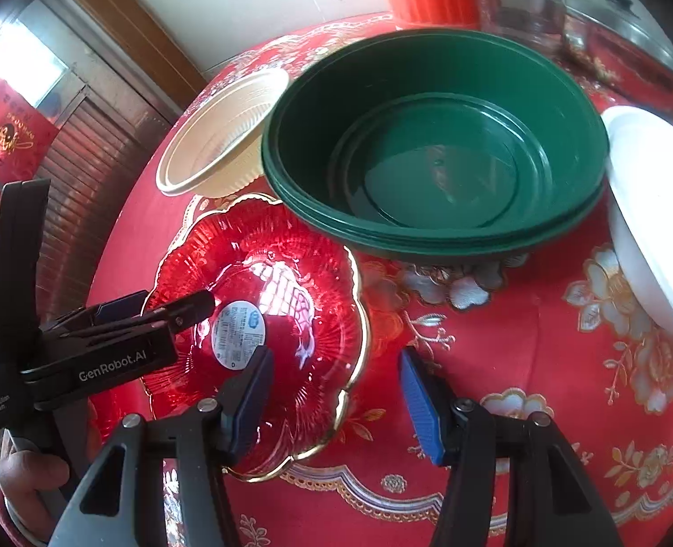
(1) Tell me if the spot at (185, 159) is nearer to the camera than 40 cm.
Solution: yes
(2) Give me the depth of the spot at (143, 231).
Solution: about 26.5 cm
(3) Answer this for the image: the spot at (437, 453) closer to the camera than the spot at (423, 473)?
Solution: yes
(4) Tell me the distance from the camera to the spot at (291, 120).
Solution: about 13.8 cm
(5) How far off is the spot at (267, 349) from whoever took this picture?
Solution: about 10.9 cm
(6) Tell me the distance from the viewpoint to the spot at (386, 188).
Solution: about 16.3 cm
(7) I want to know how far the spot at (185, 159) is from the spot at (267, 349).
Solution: about 22.2 cm
